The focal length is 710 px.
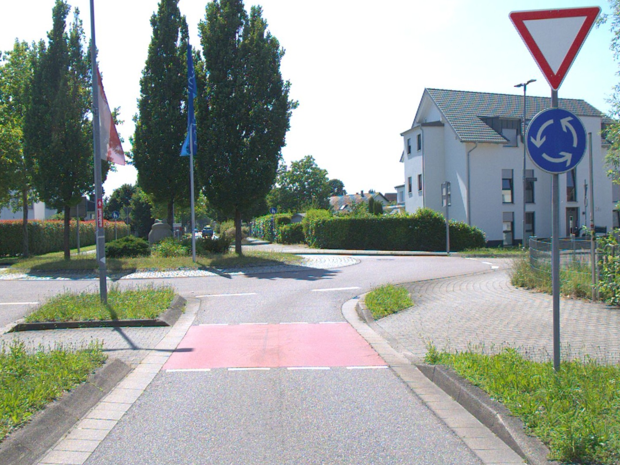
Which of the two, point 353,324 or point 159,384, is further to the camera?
point 353,324

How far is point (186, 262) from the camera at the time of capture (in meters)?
25.6

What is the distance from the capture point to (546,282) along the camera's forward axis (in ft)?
51.4

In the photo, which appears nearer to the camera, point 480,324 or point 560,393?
point 560,393

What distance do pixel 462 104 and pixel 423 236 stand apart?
42.4ft

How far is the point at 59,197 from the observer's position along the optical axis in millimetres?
27979

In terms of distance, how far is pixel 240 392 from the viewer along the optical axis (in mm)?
7001

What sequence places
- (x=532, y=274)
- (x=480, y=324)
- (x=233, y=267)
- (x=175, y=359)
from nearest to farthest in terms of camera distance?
(x=175, y=359), (x=480, y=324), (x=532, y=274), (x=233, y=267)

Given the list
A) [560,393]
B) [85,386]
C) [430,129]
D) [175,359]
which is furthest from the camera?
[430,129]

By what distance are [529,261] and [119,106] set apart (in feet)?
58.3

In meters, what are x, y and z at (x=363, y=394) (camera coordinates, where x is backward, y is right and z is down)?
(-6.94, 0.52, 1.50)

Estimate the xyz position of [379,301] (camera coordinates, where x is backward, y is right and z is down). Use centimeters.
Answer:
(-1389, 133, 126)

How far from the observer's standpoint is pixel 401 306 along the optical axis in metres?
13.6

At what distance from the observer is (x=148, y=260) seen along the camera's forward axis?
2616 centimetres

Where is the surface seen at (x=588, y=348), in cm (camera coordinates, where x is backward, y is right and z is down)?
(-877, 337, 134)

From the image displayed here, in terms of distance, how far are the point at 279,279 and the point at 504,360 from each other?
46.8ft

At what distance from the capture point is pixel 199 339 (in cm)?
1066

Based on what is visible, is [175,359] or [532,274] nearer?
[175,359]

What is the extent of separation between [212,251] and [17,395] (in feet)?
80.3

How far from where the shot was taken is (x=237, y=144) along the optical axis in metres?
27.3

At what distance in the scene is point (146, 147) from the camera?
3383 centimetres

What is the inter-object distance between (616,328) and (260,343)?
4.96 m

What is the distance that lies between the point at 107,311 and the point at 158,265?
12706mm
